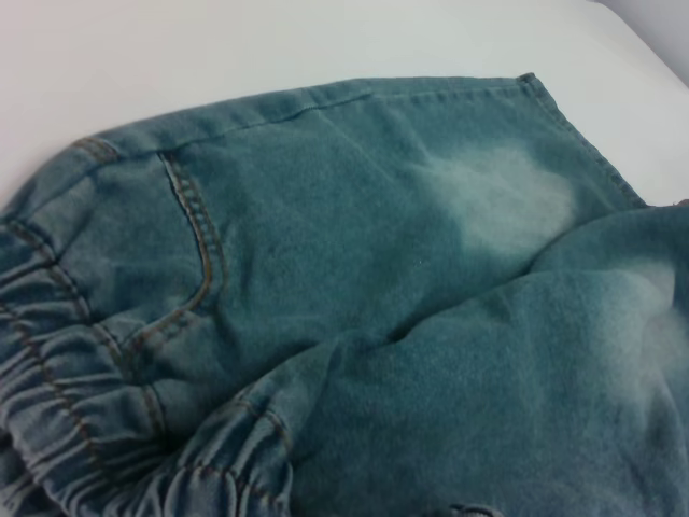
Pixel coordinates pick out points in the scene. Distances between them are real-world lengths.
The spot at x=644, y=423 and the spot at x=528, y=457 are 3 inches apart.
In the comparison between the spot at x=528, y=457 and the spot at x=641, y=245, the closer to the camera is the spot at x=528, y=457.
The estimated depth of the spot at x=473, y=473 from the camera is 10 inches.
